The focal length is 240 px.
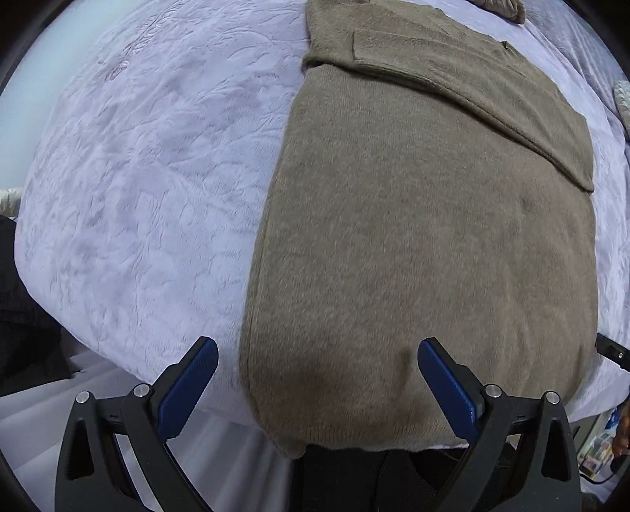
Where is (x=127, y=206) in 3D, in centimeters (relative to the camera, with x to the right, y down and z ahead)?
(-17.2, -5.4, 16.7)

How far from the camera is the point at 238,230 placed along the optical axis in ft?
0.531

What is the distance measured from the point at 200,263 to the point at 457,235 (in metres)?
0.189

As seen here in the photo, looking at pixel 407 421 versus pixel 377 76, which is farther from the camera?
pixel 377 76

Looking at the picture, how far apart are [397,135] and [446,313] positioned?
14.1 centimetres

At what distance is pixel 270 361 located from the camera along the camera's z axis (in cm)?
13.8

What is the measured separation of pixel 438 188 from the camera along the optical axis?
0.163 meters

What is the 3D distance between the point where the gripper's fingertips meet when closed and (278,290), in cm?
3.5

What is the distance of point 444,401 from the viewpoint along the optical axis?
0.259 ft

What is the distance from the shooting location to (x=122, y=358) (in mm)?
156

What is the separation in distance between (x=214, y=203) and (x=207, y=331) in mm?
93

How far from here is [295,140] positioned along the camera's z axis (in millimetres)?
168

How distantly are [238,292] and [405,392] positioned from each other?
13.0cm

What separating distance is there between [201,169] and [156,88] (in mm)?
157

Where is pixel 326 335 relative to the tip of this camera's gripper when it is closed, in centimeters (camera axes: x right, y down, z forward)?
(0.6, 0.7, 1.2)

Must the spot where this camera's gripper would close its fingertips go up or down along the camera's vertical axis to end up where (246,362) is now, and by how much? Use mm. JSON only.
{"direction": "down", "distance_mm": 25}

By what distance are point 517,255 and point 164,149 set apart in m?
0.328

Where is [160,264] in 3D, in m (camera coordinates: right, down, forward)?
(-0.121, -0.001, 0.161)

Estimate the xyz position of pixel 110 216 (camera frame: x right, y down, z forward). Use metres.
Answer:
(-0.198, -0.047, 0.166)

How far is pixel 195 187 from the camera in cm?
16.6

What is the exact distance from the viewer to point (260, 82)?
0.173 metres

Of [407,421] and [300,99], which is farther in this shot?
[300,99]

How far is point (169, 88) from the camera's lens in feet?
0.574

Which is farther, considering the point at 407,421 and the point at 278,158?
the point at 278,158

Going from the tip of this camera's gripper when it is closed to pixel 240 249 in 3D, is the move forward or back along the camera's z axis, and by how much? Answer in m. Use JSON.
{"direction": "forward", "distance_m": 0.030}
